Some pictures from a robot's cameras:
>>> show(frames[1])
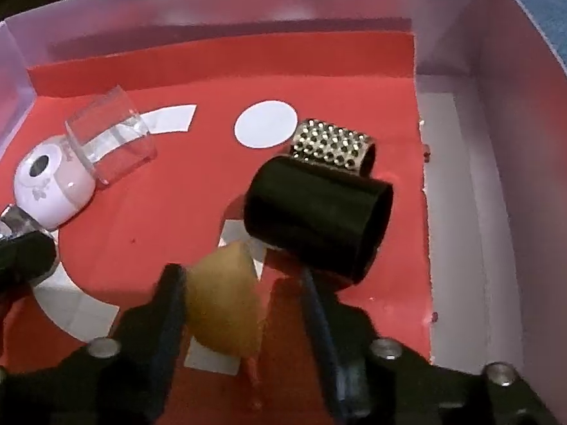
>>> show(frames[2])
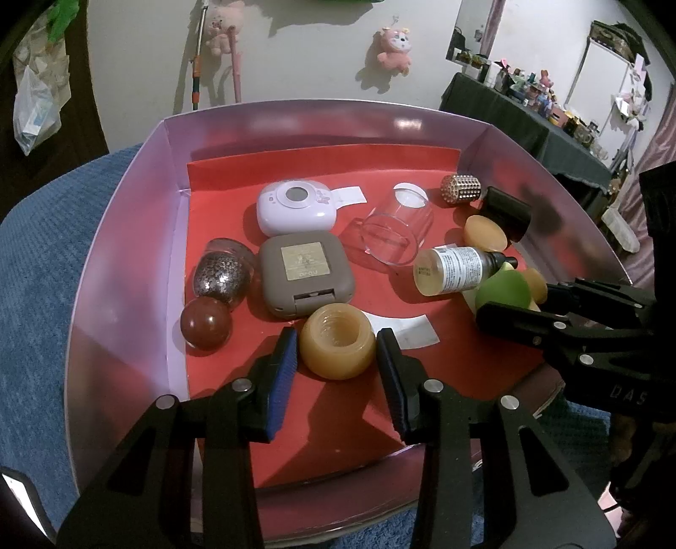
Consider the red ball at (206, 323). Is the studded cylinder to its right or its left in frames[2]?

right

